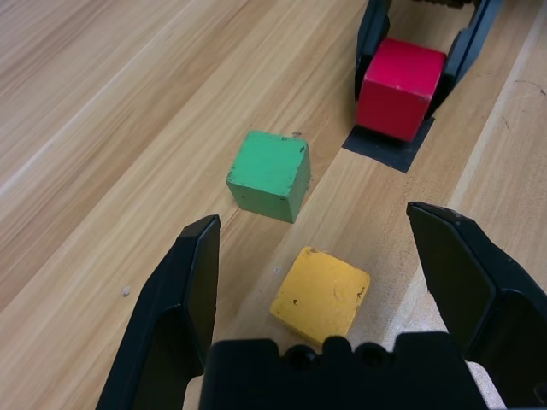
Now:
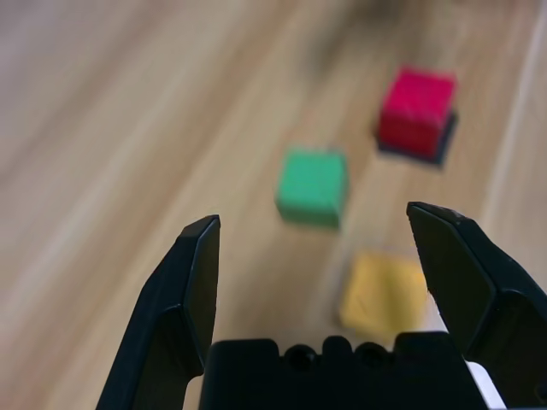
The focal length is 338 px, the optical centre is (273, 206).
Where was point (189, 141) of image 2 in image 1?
[153, 109]
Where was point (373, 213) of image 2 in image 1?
[330, 205]
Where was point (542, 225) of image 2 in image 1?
[497, 237]
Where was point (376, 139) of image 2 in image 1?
[347, 129]
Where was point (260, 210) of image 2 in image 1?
[215, 190]
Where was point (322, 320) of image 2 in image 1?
[262, 311]
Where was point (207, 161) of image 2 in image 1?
[168, 133]
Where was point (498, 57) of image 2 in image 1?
[480, 61]
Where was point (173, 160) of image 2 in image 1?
[134, 127]
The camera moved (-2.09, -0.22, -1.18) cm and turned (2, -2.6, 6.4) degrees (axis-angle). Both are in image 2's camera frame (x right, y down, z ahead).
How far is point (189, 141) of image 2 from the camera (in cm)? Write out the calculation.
Match in image 1: (153, 109)
Lens distortion: small
With the camera's turn undone = (153, 109) rotated by (-2, 2.6, -6.4) degrees = (162, 136)
Shift in x = 162 − 189 = -27 px
Pixels from centre = 162 − 273 = -111 px
Depth = (focal length × move right − pixels from centre × move ahead) ÷ shift = (338 × (-2.09) − (-111) × (-1.18)) ÷ (-27) = (-706.42 − 130.98) ÷ (-27) = -837.4 ÷ (-27) = 31.0 cm
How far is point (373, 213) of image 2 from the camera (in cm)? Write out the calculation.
Match in image 1: (330, 205)
Lens distortion: small
With the camera's turn undone = (330, 205) rotated by (-2, 2.6, -6.4) degrees = (346, 210)
Shift in x = 346 − 373 = -27 px
Pixels from centre = 346 − 273 = 73 px
Depth = (focal length × move right − pixels from centre × move ahead) ÷ shift = (338 × (-2.09) − 73 × (-1.18)) ÷ (-27) = (-706.42 − (-86.14)) ÷ (-27) = -620.28 ÷ (-27) = 23.0 cm
